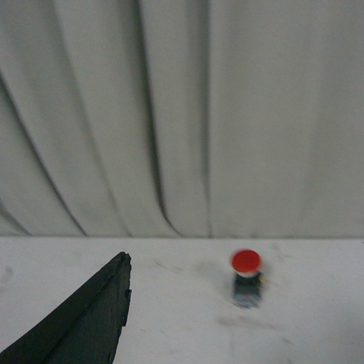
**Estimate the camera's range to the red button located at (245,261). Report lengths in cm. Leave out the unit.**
37.1

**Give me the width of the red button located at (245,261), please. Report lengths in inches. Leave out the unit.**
1.5

